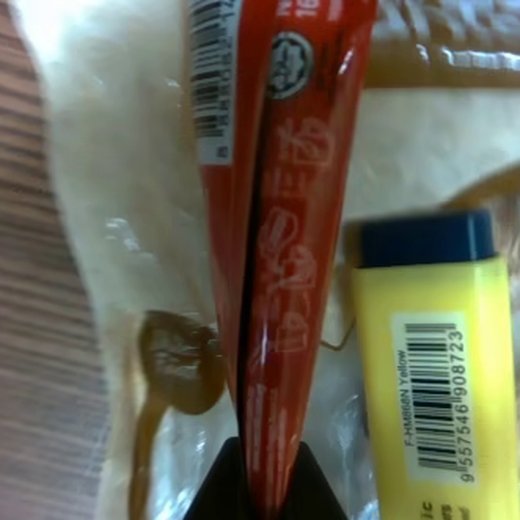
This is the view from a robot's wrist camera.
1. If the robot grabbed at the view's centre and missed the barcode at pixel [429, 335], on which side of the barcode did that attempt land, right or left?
Left
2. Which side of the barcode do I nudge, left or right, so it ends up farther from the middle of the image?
Left
